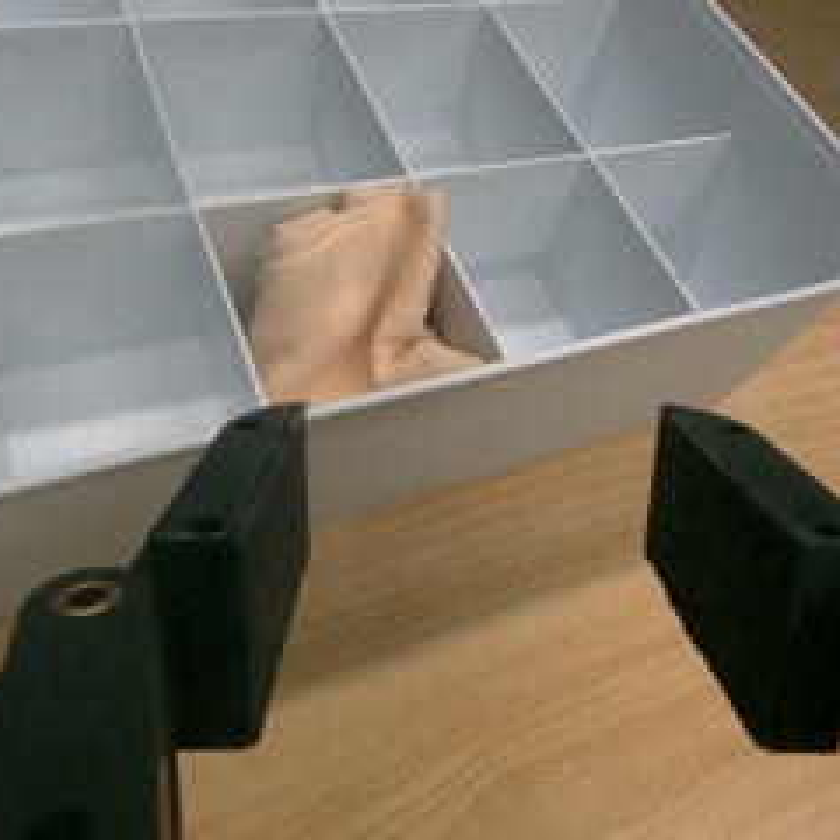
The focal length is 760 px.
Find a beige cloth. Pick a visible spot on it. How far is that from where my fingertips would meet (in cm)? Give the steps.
Where the fingertips would meet: at (474, 471), depth ~ 11.4 cm
Beige cloth: at (344, 341), depth ~ 20.5 cm
Ahead = object depth - fingertip depth = 20.5 - 11.4 = 9.1 cm
Right of the fingertips ~ -2.7 cm
Down from the fingertips ~ -2.9 cm
Straight-line distance = sqrt(ahead**2 + right**2 + down**2) = sqrt(9.1**2 + (-2.7)**2 + (-2.9)**2) = 9.9 cm
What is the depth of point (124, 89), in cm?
24.3
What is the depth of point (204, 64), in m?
0.246
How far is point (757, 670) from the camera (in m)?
0.077
